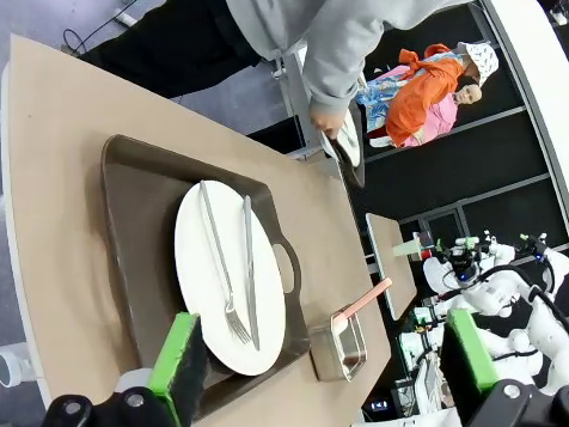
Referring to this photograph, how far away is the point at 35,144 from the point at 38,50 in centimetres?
10.2

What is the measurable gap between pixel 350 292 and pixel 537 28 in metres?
4.54

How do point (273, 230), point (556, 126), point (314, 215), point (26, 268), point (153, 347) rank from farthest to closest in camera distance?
1. point (556, 126)
2. point (314, 215)
3. point (273, 230)
4. point (153, 347)
5. point (26, 268)

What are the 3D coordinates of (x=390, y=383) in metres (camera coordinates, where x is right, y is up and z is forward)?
(0.625, -1.033, 2.439)

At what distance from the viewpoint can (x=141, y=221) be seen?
0.44 metres

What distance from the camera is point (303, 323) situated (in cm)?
69.6

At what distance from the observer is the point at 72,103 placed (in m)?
0.39

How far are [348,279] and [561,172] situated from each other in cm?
392.0

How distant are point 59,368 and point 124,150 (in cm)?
22.4

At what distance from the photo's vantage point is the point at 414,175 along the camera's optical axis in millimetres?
4615

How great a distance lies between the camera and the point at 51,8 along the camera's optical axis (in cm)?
143.3

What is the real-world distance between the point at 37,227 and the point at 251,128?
102.68 inches

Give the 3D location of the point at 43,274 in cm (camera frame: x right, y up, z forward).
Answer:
(-19.4, -4.9, 31.1)

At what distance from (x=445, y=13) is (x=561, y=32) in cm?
141.1

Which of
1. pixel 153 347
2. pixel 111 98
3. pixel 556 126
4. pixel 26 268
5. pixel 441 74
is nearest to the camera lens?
pixel 26 268

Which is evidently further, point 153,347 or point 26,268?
point 153,347

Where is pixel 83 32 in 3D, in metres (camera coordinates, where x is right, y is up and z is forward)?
(-0.861, 0.747, 1.588)

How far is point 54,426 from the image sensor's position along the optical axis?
8.2 centimetres

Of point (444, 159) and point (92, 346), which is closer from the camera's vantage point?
point (92, 346)

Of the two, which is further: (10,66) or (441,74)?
(441,74)

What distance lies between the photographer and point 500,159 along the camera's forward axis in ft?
13.93

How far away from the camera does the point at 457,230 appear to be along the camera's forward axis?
441.4 centimetres

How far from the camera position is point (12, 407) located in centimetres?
93.9
